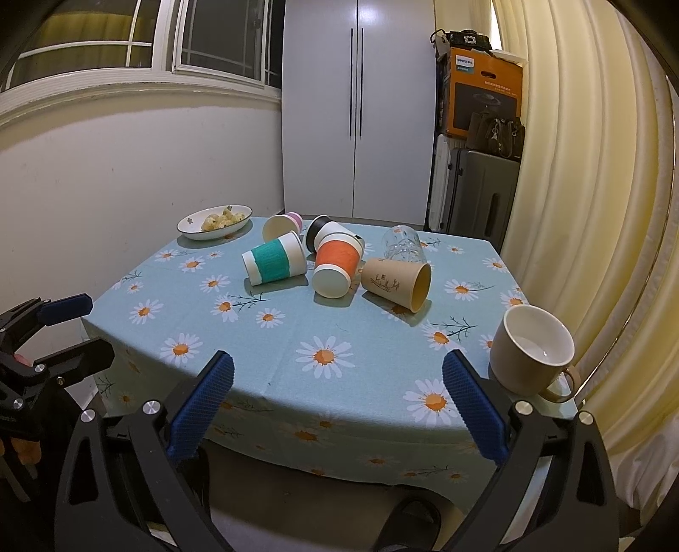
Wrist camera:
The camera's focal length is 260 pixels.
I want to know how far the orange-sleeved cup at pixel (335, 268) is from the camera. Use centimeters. ~35.3 centimeters
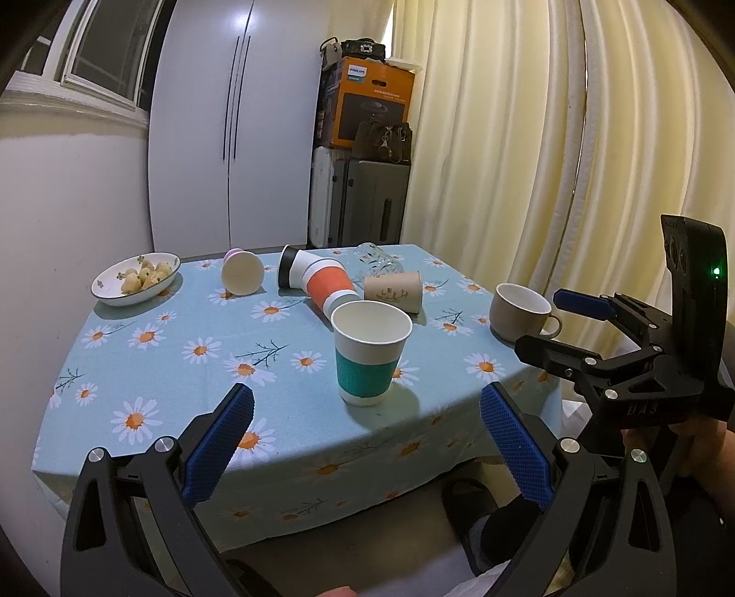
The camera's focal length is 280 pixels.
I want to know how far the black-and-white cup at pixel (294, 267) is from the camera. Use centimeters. ~44.8 centimeters
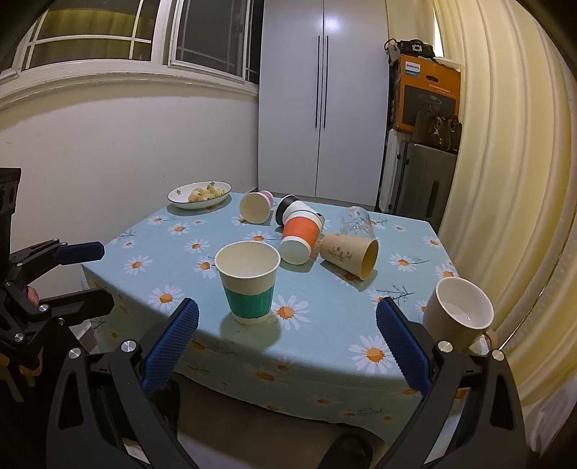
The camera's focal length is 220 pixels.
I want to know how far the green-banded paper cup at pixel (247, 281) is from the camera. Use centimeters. ~22.2 centimeters
